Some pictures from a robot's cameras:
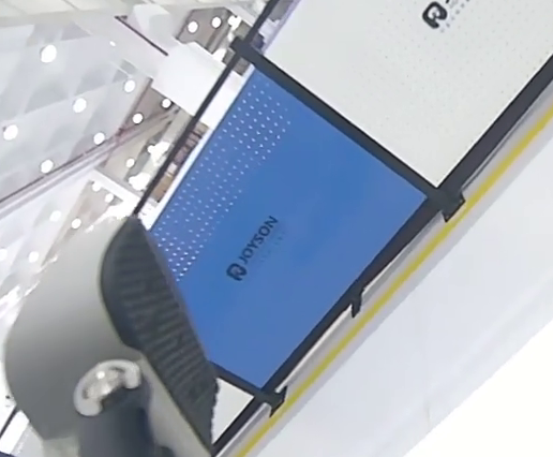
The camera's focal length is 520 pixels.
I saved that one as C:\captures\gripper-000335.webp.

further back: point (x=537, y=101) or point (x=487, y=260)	Point (x=537, y=101)
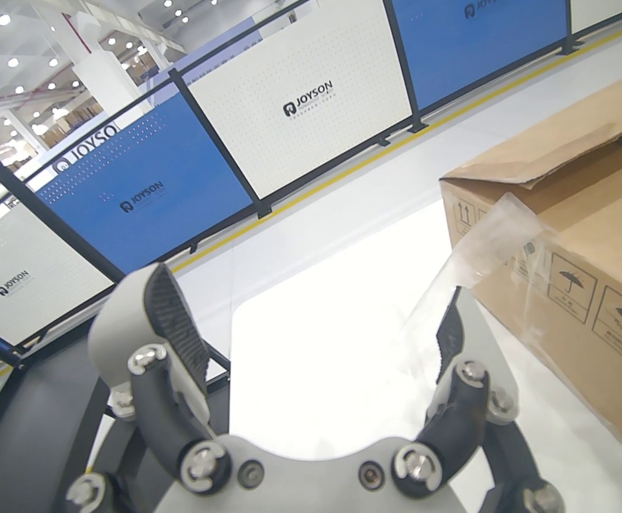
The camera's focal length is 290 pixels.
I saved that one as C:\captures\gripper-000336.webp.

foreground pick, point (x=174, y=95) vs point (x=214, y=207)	Point (x=174, y=95)
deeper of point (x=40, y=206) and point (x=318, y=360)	Point (x=40, y=206)
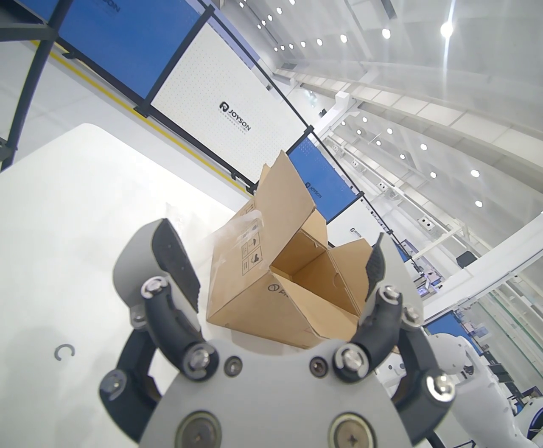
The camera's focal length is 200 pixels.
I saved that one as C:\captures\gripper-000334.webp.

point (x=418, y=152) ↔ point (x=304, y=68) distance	586 cm
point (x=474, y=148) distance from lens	524 cm
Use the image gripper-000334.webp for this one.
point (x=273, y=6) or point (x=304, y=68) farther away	Point (x=304, y=68)
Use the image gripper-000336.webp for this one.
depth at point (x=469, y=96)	234 cm
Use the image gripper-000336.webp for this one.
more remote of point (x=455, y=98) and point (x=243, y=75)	Point (x=455, y=98)
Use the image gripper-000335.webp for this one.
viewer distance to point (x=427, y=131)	208 cm
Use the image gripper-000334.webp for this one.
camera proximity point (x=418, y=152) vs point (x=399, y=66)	Point (x=399, y=66)
